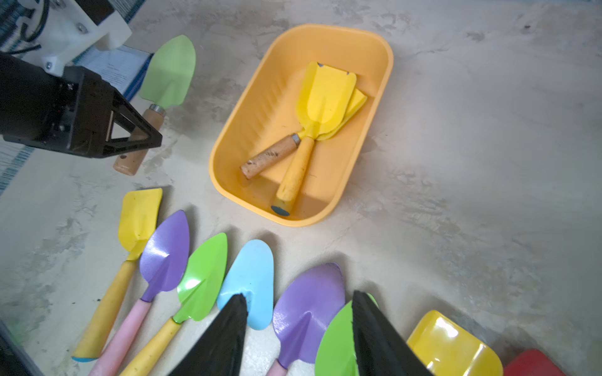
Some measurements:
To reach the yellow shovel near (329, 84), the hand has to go right.
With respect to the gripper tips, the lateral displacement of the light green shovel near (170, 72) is 183 millimeters left.
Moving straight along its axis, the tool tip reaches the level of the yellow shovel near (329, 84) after 264 millimeters.
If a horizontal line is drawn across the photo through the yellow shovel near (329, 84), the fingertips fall below it.
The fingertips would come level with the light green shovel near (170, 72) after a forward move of 271 millimeters.
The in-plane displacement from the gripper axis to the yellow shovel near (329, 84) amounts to 43 millimeters right and 75 millimeters up.
